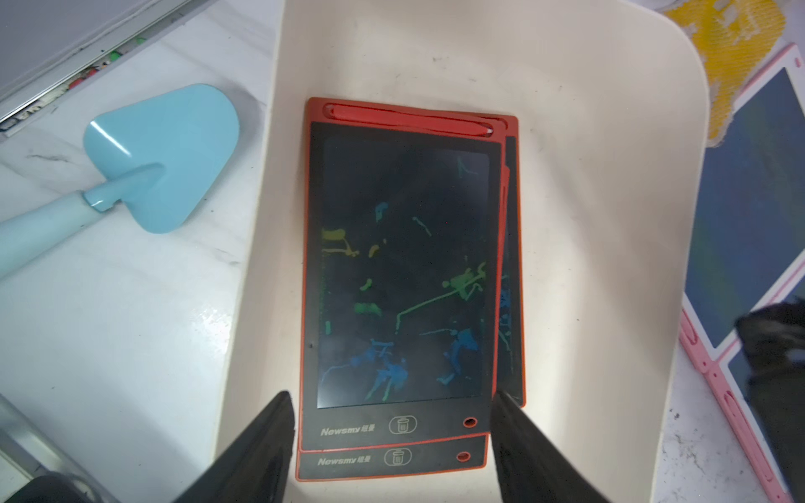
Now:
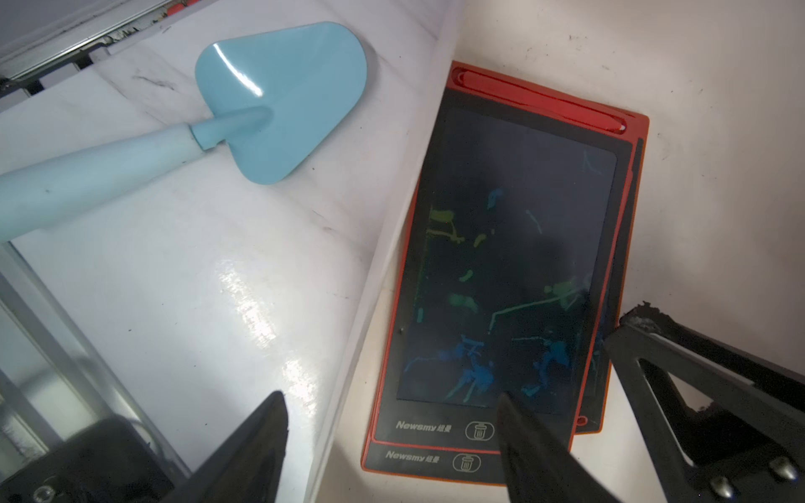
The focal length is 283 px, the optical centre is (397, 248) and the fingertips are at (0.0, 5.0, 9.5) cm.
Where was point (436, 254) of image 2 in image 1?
[334, 269]
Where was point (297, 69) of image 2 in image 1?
[175, 128]
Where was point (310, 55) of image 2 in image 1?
[184, 114]
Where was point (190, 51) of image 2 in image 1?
[79, 125]
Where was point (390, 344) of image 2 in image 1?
[304, 359]
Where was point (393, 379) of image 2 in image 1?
[312, 390]
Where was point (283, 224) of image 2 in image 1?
[189, 266]
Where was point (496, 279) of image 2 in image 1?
[395, 283]
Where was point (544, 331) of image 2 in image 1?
[449, 322]
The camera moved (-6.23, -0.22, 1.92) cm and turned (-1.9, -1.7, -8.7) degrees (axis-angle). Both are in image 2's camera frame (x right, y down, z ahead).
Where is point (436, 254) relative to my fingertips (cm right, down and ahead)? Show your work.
Same point in image 1: (334, 269)
Lens distortion: small
Corrected for the turn = (334, 269) rotated by (1.9, 1.7, 8.7) degrees = (341, 250)
Disparity in x = 341 - 436 = -95 px
Pixels from centre = 341 - 397 = -56 px
Depth = (focal length × move right - pixels from centre × move ahead) / disparity = (283 × (-6.23) - (-56) × 1.92) / (-95) = (-1763.09 - (-107.52)) / (-95) = -1655.57 / (-95) = 17.4 cm
Right of the camera = (x - centre x) × depth / focal length = (436 - 397) × 17.4 / 283 = 2.4 cm
Down from the camera = (y - centre y) × depth / focal length = (254 - 248) × 17.4 / 283 = 0.4 cm
Offset = (right, down, depth) - fingertips = (2.4, 0.4, 17.4) - (0.0, 5.0, 9.5) = (2.4, -4.6, 7.9) cm
Between the fingers? no
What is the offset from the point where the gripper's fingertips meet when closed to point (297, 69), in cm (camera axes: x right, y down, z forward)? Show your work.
Same point in image 1: (175, 128)
Lens distortion: small
Corrected for the turn = (175, 128) rotated by (1.9, 1.7, 8.7) degrees = (206, 88)
Disparity in x = 206 - 297 = -91 px
Pixels from centre = 206 - 397 = -191 px
Depth = (focal length × move right - pixels from centre × move ahead) / disparity = (283 × (-6.23) - (-191) × 1.92) / (-91) = (-1763.09 - (-366.72)) / (-91) = -1396.37 / (-91) = 15.3 cm
Right of the camera ≈ -5.4 cm
Down from the camera ≈ -9.1 cm
Offset = (right, down, depth) - fingertips = (-5.4, -9.1, 15.3) - (0.0, 5.0, 9.5) = (-5.4, -14.1, 5.8) cm
Between the fingers? no
